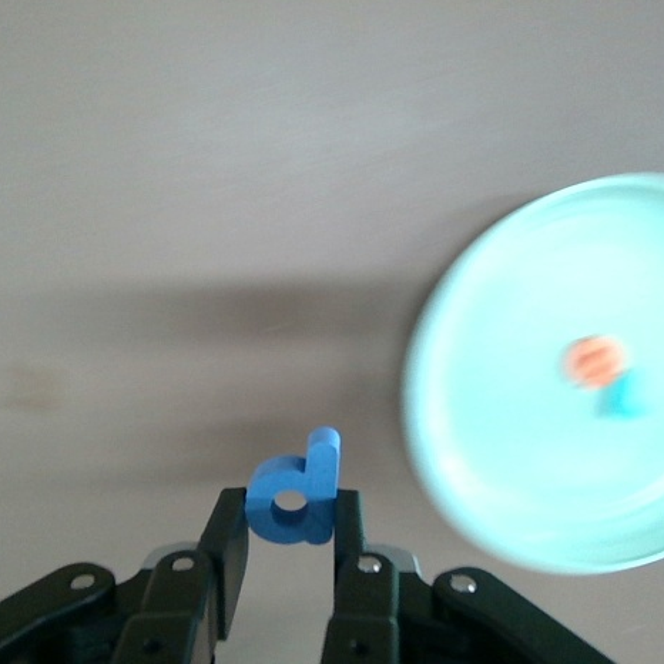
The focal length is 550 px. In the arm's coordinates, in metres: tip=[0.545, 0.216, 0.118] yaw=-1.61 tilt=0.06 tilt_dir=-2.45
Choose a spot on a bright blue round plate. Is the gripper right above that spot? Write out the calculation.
Bright blue round plate: pixel (569, 478)
Spot straight below the gripper: (293, 524)
Gap right in the picture ≈ 0.143 m
Gap up in the picture ≈ -0.043 m, ignoring height (the point only appears above the landing spot because of the viewpoint)
Picture right, in the arm's axes = (cos(yaw), sin(yaw)) = (cos(-1.61), sin(-1.61)) = (-0.039, -0.999)
Picture up, in the arm's axes = (-sin(yaw), cos(yaw)) = (0.999, -0.039)
Move = gap right × picture right + gap up × picture up = 0.143 × (-0.039, -0.999) + (-0.043) × (0.999, -0.039) = (-0.049, -0.141) m
Goal = tip + move = (0.545, 0.216) + (-0.049, -0.141) = (0.496, 0.075) m
Distance to move = √((-0.049)² + (-0.141)²) = 0.149 m
Lined up (within 0.02 m)? 0.149 ≥ 0.02, so no
